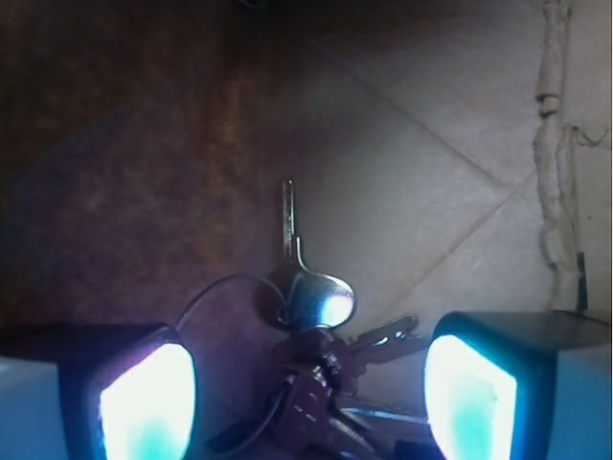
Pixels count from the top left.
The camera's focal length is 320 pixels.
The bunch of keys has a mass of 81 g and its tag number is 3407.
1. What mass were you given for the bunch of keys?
The bunch of keys has a mass of 81 g.
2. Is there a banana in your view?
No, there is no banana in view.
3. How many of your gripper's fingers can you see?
Two fingers
4. What is the direct line distance between the surface at x=115, y=127 and the silver keys at x=316, y=327? A rough figure will do. Reply in plain English.
The Euclidean distance from the surface at x=115, y=127 to the silver keys at x=316, y=327 measures 8 centimetres.
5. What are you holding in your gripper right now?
Nothing
